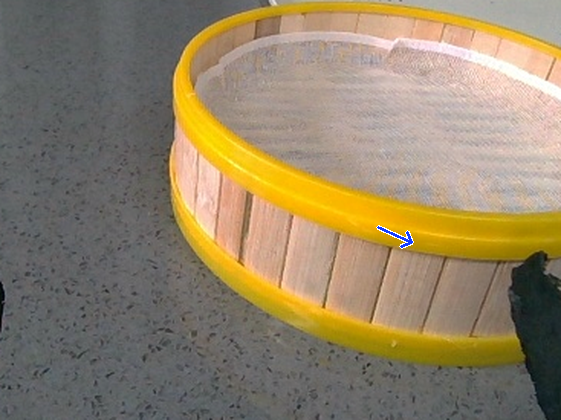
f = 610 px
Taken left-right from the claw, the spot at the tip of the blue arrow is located 61 millimetres right.
